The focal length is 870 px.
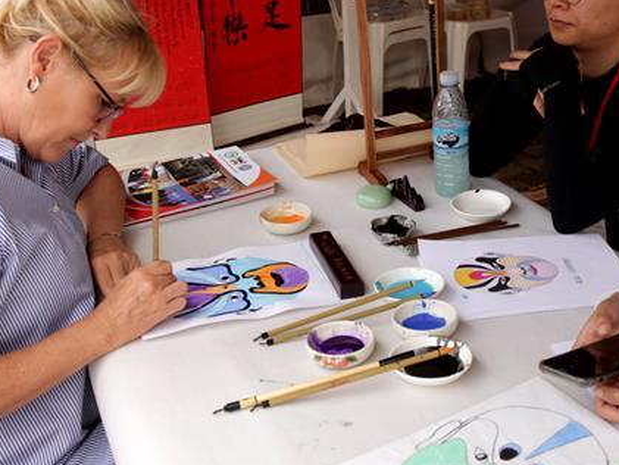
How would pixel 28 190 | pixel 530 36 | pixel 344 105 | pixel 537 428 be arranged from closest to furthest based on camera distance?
pixel 537 428, pixel 28 190, pixel 344 105, pixel 530 36

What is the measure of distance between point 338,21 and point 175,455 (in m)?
3.63

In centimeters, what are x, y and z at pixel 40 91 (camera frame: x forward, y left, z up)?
(138, 41, 22)

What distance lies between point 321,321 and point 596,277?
493 millimetres

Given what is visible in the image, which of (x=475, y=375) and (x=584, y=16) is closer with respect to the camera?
(x=475, y=375)

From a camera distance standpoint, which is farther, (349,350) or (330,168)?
(330,168)

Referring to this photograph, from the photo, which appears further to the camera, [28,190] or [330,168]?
[330,168]

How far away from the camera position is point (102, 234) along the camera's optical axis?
1697 millimetres

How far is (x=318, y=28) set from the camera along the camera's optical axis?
4.75m

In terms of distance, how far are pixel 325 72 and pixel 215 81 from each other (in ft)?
3.66

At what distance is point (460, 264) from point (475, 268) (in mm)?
30

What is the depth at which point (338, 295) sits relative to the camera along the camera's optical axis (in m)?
1.49

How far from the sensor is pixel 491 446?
1.10 meters

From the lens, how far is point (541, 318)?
138 centimetres

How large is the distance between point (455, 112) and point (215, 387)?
0.84 meters

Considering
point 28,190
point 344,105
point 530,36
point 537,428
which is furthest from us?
point 530,36

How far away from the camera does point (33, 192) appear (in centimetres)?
142

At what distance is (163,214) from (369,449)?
34.5 inches

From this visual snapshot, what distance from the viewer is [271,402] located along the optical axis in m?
1.22

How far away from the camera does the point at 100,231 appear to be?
1.71 meters

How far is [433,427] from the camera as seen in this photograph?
3.77 ft

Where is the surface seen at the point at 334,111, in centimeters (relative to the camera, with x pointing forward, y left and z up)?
(413, -12, 58)

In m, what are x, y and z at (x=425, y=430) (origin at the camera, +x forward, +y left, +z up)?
(1.15, -0.15, -0.26)
